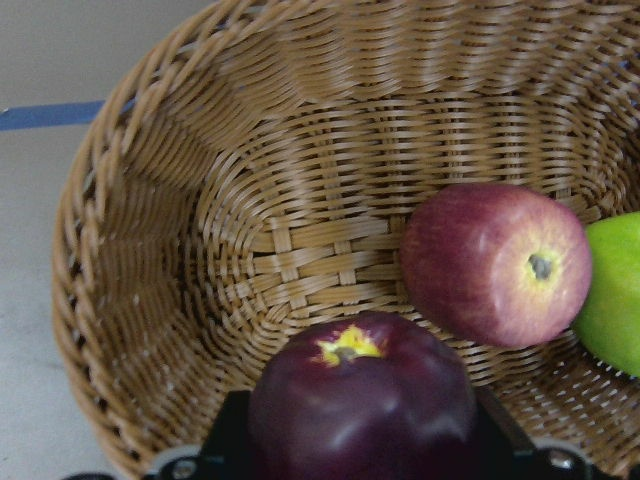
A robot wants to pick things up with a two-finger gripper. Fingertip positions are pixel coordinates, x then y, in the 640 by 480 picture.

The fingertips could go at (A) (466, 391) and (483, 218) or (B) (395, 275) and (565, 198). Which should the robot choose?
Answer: B

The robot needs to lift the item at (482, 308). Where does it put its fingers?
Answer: [[452, 353], [524, 170]]

